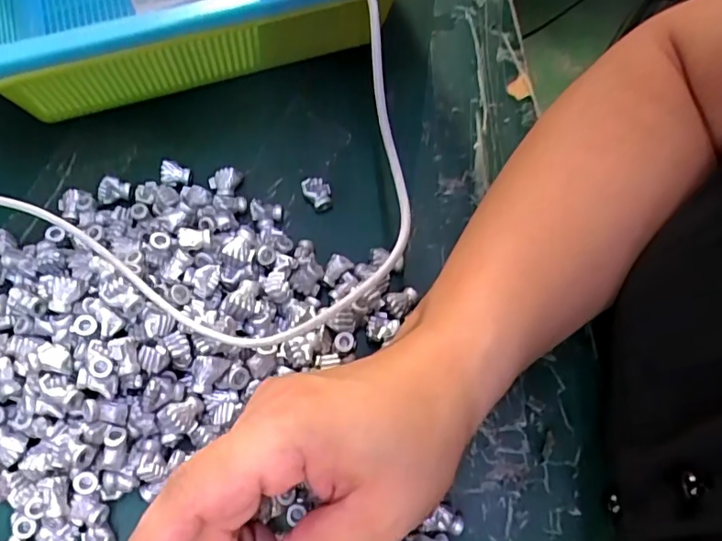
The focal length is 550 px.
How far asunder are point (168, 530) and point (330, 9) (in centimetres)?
24.2

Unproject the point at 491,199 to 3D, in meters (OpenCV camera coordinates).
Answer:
(0.062, -0.034, 0.274)

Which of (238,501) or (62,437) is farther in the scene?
(62,437)

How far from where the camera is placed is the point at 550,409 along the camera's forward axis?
0.276 m

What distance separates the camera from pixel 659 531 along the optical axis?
0.190 meters

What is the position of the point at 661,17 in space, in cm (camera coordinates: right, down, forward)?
(14.7, -12.4, 28.5)

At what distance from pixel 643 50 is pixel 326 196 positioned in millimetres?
171

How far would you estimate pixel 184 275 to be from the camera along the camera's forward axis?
0.259m

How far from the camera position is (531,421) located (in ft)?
0.893

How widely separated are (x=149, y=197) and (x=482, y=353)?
19.8cm

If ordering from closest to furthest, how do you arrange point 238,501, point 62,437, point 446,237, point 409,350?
point 238,501, point 409,350, point 62,437, point 446,237

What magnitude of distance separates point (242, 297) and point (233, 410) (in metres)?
0.052

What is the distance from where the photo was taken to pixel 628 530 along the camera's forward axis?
0.207 m

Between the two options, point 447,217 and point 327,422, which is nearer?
point 327,422

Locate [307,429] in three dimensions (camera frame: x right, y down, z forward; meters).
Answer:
(-0.017, 0.050, 0.172)

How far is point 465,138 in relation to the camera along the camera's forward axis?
1.099 ft

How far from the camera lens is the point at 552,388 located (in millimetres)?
280

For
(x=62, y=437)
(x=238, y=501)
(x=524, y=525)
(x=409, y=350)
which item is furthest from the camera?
(x=524, y=525)

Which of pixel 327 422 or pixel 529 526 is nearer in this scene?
pixel 327 422

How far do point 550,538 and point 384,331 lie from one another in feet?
0.387

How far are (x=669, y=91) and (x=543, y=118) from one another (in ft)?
0.180

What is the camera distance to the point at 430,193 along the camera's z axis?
0.320m

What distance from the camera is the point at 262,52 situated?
308 millimetres
